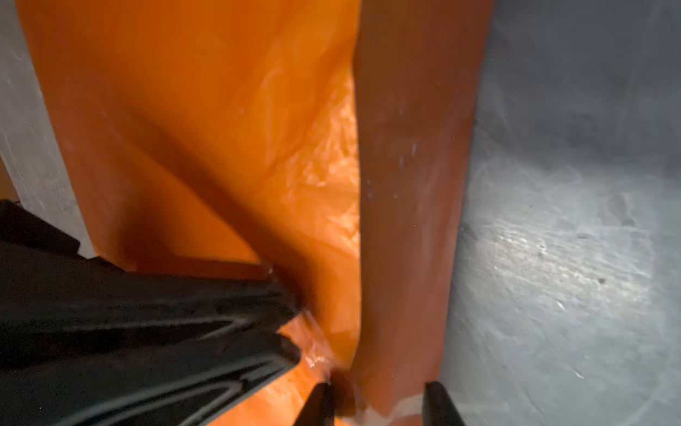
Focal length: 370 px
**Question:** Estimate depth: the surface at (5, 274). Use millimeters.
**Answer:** Its depth is about 82mm.

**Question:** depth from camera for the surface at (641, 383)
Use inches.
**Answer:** Close to 4.9in.

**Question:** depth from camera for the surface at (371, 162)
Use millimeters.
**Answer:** It's 66mm away.

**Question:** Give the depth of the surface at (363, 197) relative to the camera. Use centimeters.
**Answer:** It's roughly 6.8cm from the lens.

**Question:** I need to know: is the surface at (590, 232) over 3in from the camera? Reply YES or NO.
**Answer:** YES

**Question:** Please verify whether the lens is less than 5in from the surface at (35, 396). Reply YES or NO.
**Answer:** YES

